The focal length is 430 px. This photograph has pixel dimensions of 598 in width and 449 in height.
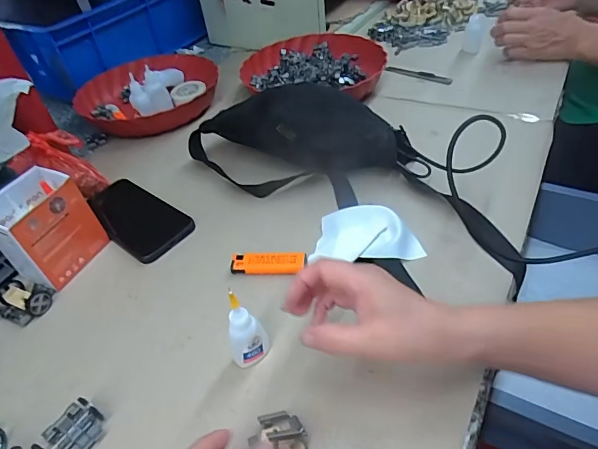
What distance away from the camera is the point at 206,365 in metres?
0.39

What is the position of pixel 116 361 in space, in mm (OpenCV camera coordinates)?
(-171, 128, 402)

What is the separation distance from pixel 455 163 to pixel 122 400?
426mm

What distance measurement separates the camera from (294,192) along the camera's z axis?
0.57m

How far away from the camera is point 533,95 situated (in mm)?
657

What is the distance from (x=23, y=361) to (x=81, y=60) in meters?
0.61

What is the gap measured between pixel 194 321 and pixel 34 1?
37.29 inches

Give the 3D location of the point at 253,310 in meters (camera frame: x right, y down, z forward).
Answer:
(-0.043, 0.083, 0.414)

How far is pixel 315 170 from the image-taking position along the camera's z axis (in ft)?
1.89

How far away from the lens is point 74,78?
0.81m

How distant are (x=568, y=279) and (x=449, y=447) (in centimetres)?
58.3

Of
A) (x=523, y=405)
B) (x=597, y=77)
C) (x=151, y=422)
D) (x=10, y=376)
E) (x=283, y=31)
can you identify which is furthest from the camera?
(x=283, y=31)

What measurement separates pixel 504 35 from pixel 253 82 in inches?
17.04

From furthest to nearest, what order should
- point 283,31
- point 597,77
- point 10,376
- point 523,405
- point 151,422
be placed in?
point 283,31
point 597,77
point 523,405
point 10,376
point 151,422

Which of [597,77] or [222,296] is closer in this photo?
[222,296]

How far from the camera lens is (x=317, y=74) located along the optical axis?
711 millimetres

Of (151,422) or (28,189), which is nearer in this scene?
(151,422)

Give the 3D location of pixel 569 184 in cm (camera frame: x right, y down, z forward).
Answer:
(44.1, -6.5, 70.2)

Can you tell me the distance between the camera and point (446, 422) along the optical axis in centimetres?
32.8

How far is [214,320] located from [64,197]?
8.33 inches

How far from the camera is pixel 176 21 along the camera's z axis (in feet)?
3.08

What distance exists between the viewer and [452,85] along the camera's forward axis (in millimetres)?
709

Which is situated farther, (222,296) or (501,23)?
(501,23)
